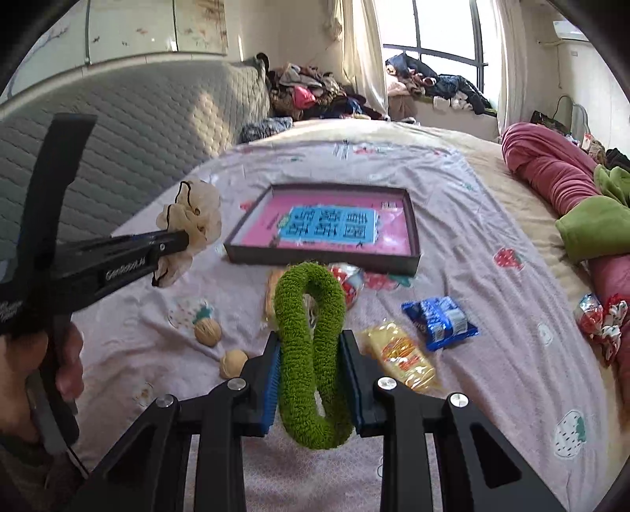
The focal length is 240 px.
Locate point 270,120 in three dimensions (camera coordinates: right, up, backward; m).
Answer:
(-0.264, 0.970, -1.276)

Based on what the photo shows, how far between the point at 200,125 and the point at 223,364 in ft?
3.54

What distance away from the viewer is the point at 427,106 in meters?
1.95

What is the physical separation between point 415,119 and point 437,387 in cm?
283.1

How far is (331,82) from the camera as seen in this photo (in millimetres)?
1583

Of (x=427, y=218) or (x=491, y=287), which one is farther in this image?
(x=427, y=218)

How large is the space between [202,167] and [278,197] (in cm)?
44.7

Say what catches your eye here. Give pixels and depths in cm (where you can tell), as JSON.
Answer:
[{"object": "fuzzy green scrunchie", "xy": [309, 339], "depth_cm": 10.3}, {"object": "blue packet", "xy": [439, 321], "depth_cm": 22.6}, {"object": "yellow snack pack", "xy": [402, 360], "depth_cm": 19.9}, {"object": "dark shallow box", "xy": [412, 236], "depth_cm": 37.0}, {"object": "pink quilt", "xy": [551, 177]}, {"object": "grey headboard", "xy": [138, 130], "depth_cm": 56.1}]

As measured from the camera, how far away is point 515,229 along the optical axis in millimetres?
375

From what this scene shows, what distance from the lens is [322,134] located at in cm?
105.9

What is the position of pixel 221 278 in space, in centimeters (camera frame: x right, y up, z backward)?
(-14.0, -0.4, -35.3)

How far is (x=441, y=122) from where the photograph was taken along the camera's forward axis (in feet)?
6.66

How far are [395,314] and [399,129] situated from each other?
128.9 centimetres

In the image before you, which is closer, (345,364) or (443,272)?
(345,364)

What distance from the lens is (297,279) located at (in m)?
0.12

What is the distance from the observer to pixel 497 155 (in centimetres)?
83.9

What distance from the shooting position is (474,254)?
331mm

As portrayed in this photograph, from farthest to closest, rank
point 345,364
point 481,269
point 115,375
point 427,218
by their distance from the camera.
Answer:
1. point 427,218
2. point 481,269
3. point 115,375
4. point 345,364
